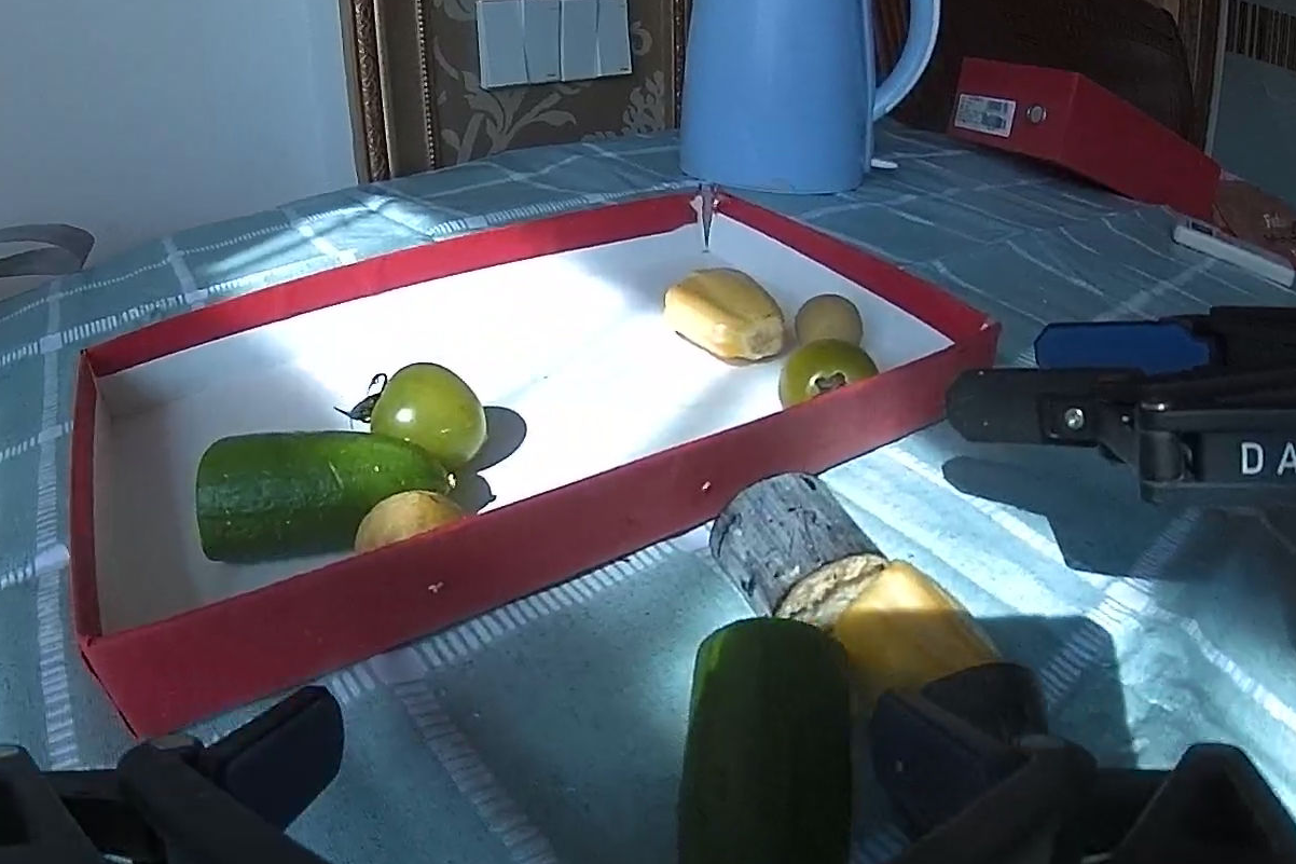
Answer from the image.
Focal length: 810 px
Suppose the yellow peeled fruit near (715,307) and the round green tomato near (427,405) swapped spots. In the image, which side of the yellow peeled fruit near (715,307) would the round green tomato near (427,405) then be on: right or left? right
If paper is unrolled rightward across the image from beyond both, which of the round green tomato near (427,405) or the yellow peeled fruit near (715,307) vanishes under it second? the yellow peeled fruit
